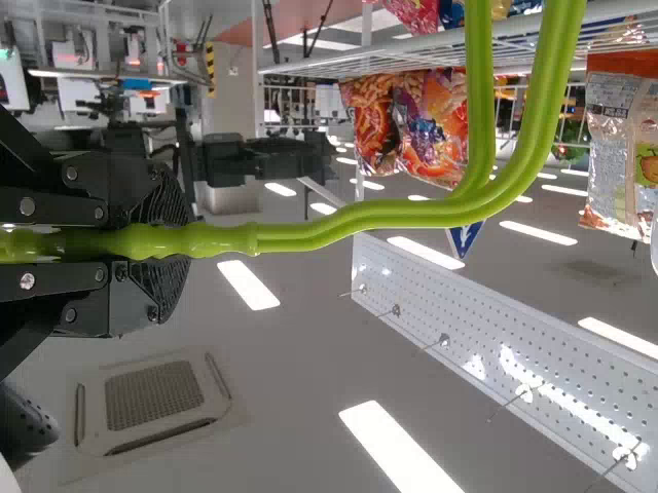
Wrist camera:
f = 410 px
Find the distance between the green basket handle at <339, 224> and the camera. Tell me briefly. Maybe 0.134 meters.
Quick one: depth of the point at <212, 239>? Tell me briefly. That's 0.130 meters.
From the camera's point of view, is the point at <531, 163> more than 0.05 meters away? yes
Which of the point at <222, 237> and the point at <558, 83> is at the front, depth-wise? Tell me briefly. That would be the point at <558, 83>.
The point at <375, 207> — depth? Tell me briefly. It's roughly 0.129 meters from the lens.
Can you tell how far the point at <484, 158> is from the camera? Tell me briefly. That's 0.129 meters.
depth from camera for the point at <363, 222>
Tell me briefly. Its depth is about 0.134 meters.
